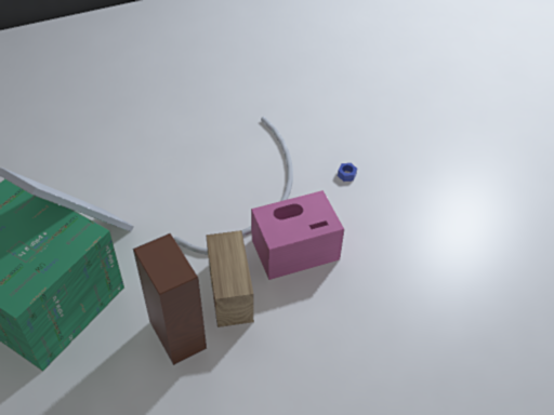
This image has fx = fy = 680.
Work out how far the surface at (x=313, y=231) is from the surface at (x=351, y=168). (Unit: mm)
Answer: 141
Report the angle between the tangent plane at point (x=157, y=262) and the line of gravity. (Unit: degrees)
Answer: 90
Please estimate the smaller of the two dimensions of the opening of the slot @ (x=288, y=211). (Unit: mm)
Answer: 16
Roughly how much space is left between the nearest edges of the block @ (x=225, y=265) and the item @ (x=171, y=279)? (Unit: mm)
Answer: 18
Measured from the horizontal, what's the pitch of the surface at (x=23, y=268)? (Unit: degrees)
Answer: 0
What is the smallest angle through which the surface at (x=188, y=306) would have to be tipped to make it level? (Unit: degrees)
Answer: 90
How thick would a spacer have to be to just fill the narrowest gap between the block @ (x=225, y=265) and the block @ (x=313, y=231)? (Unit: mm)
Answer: 16
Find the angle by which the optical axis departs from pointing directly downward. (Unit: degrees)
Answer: 41
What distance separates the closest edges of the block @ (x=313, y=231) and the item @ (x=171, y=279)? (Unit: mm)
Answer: 86
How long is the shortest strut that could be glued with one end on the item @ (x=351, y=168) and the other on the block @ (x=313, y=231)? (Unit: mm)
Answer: 64
